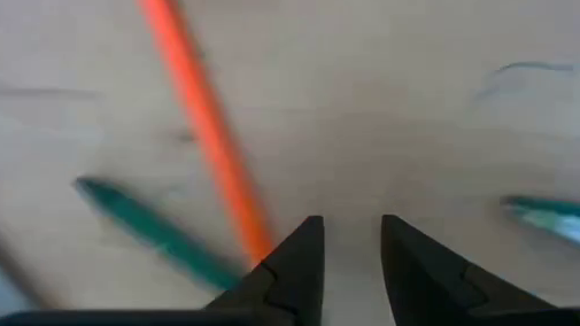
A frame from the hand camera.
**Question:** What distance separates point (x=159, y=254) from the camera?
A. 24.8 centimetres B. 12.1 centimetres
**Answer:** B. 12.1 centimetres

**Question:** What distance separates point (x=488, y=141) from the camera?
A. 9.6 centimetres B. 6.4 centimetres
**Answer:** A. 9.6 centimetres

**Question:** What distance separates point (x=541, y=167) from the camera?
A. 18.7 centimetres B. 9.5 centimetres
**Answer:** B. 9.5 centimetres

